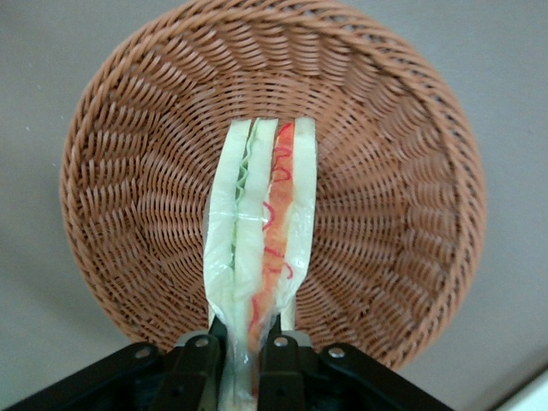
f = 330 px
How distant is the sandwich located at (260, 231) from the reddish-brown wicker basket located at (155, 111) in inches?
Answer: Roughly 6.4 inches.
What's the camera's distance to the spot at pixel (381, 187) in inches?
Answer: About 9.8 inches.
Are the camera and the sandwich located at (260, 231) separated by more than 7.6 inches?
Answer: no
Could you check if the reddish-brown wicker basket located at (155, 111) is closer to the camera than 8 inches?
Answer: no
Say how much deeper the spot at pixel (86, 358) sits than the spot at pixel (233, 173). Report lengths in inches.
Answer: Estimated 7.8 inches.
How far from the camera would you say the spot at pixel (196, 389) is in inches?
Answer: The camera is 3.4 inches from the spot at pixel (196, 389).
